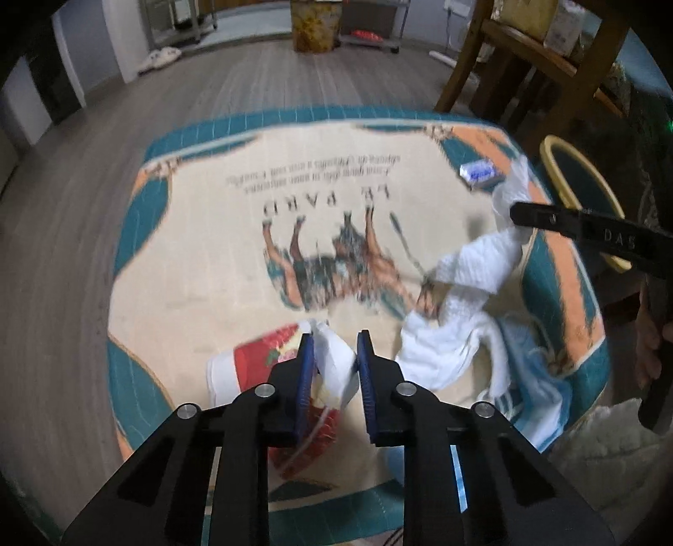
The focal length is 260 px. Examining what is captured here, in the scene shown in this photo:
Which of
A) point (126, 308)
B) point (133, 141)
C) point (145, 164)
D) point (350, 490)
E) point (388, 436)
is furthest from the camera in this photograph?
point (133, 141)

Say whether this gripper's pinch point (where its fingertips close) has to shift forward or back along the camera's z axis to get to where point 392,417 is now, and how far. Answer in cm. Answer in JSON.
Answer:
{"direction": "back", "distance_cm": 6.2}

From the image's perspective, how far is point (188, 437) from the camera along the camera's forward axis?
0.176ft

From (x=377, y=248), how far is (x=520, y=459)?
172mm

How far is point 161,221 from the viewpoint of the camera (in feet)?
0.61

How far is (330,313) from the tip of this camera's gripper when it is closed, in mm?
45

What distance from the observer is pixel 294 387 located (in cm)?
8.2

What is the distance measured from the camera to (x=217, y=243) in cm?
18.5

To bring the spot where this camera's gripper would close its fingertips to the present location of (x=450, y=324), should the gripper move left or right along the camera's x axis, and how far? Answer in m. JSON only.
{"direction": "right", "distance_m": 0.078}

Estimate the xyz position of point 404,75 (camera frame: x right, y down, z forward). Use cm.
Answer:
(27.7, -83.5, 80.3)

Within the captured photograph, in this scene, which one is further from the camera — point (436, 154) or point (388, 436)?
point (436, 154)

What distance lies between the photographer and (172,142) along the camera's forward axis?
0.738 ft

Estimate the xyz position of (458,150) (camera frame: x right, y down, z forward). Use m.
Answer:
(0.147, -0.154, 0.260)

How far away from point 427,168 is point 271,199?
16.0cm

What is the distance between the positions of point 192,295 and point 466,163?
305 millimetres

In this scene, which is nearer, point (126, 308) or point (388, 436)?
point (388, 436)

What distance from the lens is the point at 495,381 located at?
0.14 m

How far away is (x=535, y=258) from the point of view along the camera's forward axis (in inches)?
8.33

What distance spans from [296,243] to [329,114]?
177 mm

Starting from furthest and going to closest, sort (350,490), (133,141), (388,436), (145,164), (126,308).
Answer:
(133,141)
(145,164)
(126,308)
(350,490)
(388,436)

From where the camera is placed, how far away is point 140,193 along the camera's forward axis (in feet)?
0.65

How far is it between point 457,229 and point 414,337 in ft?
0.38

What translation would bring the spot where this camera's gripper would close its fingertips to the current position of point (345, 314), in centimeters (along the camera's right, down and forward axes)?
(0.6, -1.0, 4.5)

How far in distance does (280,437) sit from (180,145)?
0.980 feet

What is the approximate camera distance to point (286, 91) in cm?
66.9

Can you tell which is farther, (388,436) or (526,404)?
(526,404)

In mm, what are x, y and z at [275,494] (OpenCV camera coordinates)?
(-40, 140, 120)
